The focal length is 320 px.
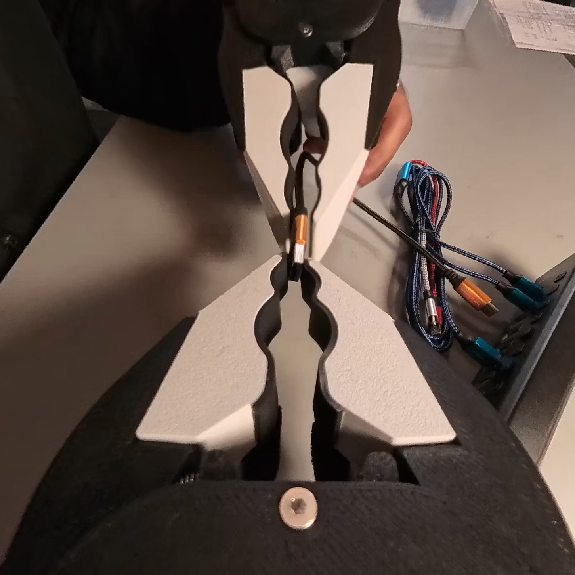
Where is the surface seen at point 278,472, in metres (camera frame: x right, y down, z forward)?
(-0.004, 0.095, 0.163)

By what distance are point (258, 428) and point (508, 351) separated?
0.168 meters

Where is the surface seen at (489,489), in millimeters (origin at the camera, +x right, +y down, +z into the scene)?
(36, 36, 56)

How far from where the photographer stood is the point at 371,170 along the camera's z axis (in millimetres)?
199

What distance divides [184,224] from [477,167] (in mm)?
286

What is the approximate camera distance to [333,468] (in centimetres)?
16.5

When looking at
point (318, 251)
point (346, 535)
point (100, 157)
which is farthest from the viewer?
point (100, 157)

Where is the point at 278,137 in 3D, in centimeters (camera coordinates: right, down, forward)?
(-0.4, -7.5, 16.2)

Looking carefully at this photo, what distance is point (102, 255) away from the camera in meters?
0.232

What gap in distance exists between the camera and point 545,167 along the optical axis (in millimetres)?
319

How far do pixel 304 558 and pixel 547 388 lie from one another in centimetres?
15.1

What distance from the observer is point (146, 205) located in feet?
0.858

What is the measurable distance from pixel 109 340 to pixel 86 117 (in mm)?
238

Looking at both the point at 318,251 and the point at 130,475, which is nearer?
the point at 130,475

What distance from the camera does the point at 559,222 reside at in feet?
0.901

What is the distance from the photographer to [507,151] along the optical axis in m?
0.330

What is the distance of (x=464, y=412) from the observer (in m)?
0.069

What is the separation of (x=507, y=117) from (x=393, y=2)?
0.999ft

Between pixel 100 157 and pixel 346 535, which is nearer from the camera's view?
pixel 346 535

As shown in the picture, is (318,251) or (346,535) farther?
(318,251)

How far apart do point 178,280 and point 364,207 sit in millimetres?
159

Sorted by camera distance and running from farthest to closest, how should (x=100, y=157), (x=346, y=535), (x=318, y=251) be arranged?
1. (x=100, y=157)
2. (x=318, y=251)
3. (x=346, y=535)

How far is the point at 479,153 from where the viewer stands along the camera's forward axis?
1.069 ft
